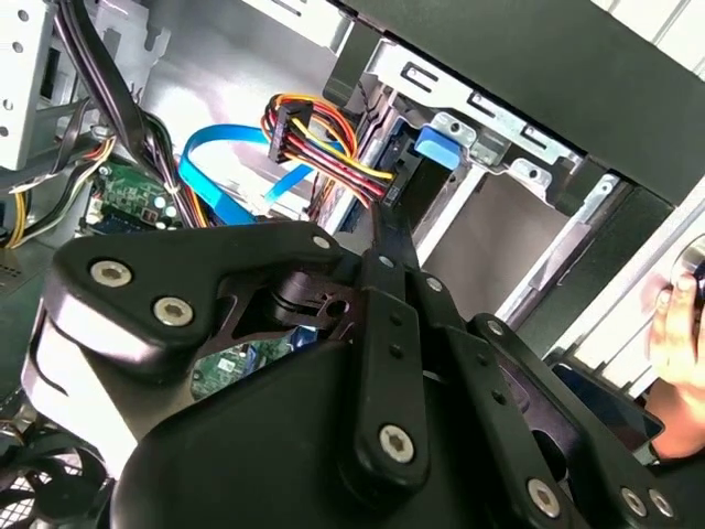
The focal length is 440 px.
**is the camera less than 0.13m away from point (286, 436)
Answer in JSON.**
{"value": true}

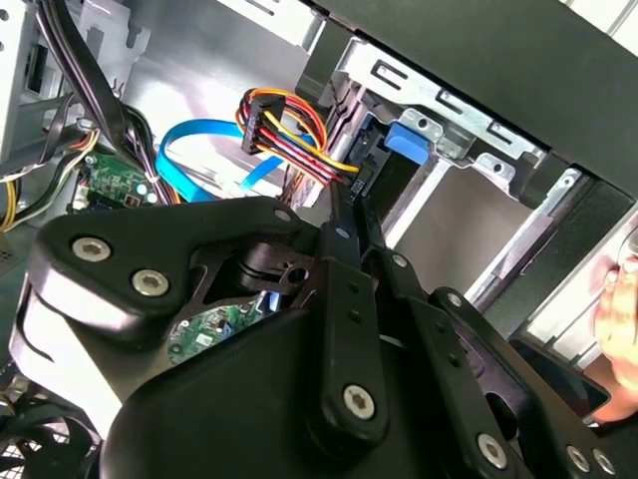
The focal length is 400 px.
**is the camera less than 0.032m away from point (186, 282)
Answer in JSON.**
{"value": false}

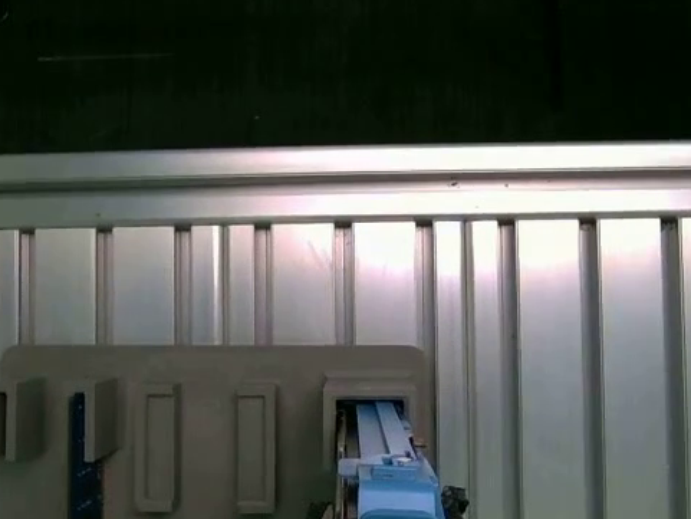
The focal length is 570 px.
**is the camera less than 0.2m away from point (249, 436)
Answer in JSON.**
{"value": false}

